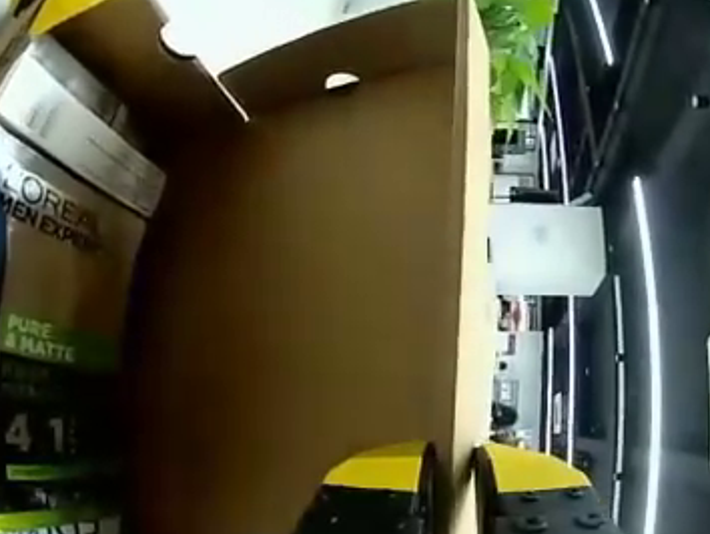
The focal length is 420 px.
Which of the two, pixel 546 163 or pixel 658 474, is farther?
pixel 546 163

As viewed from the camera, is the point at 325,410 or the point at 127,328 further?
the point at 127,328

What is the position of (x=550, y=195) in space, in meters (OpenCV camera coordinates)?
(2.578, -0.952, 5.132)

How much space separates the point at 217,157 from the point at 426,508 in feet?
0.720

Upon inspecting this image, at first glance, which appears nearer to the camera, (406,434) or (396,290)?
(406,434)

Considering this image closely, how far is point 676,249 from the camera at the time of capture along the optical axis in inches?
111.78

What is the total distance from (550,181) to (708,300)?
10.457 feet

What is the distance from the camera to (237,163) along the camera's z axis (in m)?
0.231

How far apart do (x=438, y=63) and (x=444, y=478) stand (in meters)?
0.184

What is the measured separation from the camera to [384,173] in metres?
0.187

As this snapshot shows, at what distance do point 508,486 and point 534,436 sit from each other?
229.88 inches

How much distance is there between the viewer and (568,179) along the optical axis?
5.019 metres

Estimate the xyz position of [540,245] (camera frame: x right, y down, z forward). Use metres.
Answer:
(2.390, -0.267, 5.095)

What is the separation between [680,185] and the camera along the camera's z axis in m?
2.752

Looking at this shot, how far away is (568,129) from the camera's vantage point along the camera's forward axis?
16.380 ft

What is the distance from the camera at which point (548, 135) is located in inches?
205.11

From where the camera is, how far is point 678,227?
280.4 cm
